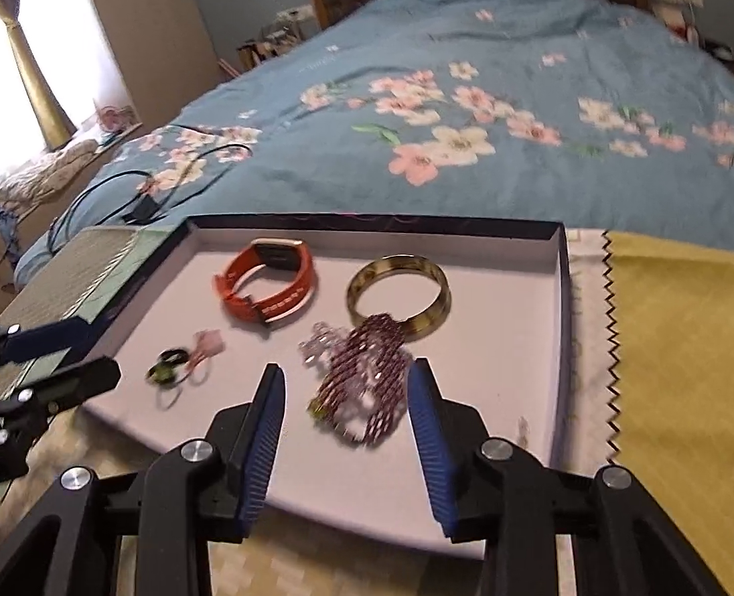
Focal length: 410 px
the point at (175, 364) depth value	0.240 meters
the point at (53, 236) compared to the point at (357, 163), nearer	the point at (357, 163)
the point at (0, 279) farther than the point at (544, 438) by	1.239 meters
the point at (306, 27) depth estimate	2.085 meters
